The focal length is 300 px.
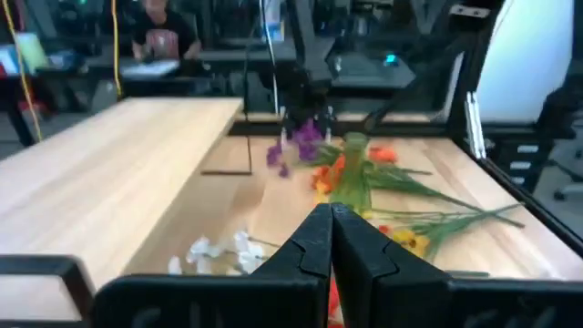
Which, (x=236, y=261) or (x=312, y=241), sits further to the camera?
(x=236, y=261)

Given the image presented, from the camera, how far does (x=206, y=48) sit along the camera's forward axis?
110.4 cm

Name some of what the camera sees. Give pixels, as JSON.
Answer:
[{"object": "green glass vase", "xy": [353, 178]}]

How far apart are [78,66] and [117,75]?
38.3 cm

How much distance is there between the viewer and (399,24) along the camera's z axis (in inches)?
16.00

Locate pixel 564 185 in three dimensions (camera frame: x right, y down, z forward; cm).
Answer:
(221.5, 15.0, 239.1)

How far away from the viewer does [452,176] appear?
0.571 metres

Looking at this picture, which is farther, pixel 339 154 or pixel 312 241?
pixel 339 154

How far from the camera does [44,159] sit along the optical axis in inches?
11.51

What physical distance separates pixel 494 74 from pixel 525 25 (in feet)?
0.392

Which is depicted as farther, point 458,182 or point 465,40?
point 465,40

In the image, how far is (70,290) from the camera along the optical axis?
126 mm

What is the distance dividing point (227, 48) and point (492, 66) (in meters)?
0.868

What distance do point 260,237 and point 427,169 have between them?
1.247 feet

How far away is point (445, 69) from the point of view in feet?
2.332

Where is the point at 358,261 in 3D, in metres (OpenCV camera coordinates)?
(0.015, 0.022, 0.068)

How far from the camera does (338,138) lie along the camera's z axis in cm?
74.6

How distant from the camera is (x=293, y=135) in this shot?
702 mm
